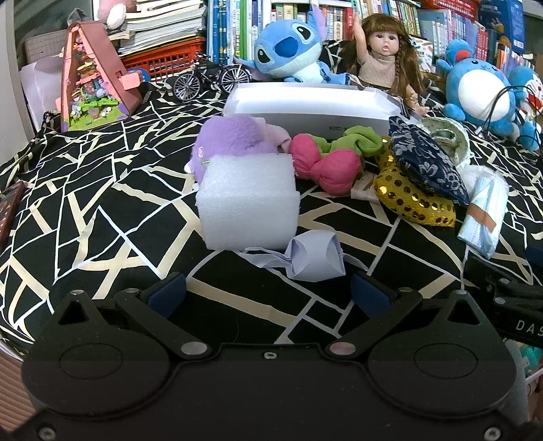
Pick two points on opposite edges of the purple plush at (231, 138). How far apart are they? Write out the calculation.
Physical size ≈ 6.6 cm
Endpoints: (191, 155), (261, 127)
Apparent size = sqrt((261 - 191)^2 + (155 - 127)^2) = 75 px
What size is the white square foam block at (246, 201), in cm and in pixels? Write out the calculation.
Physical size ≈ 6.2 cm
Endpoints: (196, 202), (299, 201)
Apparent size = sqrt((299 - 196)^2 + (202 - 201)^2) = 103 px
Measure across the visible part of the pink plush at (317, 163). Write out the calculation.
Physical size ≈ 5.9 cm
Endpoints: (291, 154), (355, 177)
Apparent size = sqrt((355 - 291)^2 + (177 - 154)^2) = 68 px
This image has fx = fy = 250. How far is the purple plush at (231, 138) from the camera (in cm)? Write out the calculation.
Distance from the camera = focal length * physical size / apparent size = 250 * 6.6 / 75 = 22.0 cm
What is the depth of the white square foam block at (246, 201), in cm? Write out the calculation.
Distance from the camera = focal length * physical size / apparent size = 250 * 6.2 / 103 = 15.0 cm
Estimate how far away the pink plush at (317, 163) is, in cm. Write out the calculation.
Distance from the camera = focal length * physical size / apparent size = 250 * 5.9 / 68 = 21.7 cm
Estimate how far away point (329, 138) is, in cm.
31.5
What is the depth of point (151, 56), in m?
0.471
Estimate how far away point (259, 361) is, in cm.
5.4
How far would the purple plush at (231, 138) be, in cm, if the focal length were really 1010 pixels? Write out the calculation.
Distance from the camera = focal length * physical size / apparent size = 1010 * 6.6 / 75 = 88.9 cm
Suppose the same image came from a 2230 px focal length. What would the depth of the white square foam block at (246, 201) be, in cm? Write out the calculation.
Distance from the camera = focal length * physical size / apparent size = 2230 * 6.2 / 103 = 134.2 cm
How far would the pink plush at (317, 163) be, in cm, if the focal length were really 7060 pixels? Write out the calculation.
Distance from the camera = focal length * physical size / apparent size = 7060 * 5.9 / 68 = 612.6 cm
